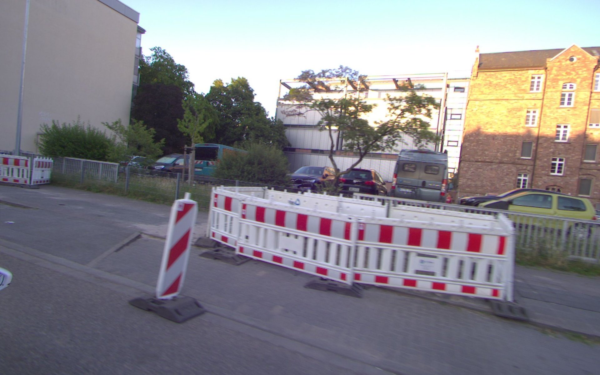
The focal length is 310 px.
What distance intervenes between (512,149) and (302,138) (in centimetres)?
2894

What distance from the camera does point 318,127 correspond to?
898 centimetres

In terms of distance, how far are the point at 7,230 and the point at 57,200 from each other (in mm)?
4398

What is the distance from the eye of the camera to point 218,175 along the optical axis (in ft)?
38.7

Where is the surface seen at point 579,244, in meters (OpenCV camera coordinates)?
(6.58, 1.10, 7.29)

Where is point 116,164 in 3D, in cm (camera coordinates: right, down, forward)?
(-890, -147, 1487)

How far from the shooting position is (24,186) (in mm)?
11514

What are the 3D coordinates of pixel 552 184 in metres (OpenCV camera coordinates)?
(29.42, -1.24, 36.16)

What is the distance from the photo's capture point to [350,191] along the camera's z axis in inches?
541

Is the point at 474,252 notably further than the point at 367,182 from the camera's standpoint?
No

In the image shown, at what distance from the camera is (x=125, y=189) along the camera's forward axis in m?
12.2

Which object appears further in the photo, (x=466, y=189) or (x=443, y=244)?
(x=466, y=189)

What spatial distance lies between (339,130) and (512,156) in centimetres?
3952

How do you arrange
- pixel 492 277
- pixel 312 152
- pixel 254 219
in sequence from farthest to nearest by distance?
pixel 312 152 > pixel 492 277 > pixel 254 219

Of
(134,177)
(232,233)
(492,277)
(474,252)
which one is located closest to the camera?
(474,252)

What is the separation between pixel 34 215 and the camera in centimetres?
724

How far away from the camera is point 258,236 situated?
535 centimetres

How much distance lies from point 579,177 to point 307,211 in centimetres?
4249

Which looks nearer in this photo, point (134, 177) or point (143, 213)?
point (143, 213)

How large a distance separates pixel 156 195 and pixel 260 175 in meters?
4.10

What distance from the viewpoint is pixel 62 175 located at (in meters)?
13.6

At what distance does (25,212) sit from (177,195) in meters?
4.32

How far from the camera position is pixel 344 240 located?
4434 millimetres
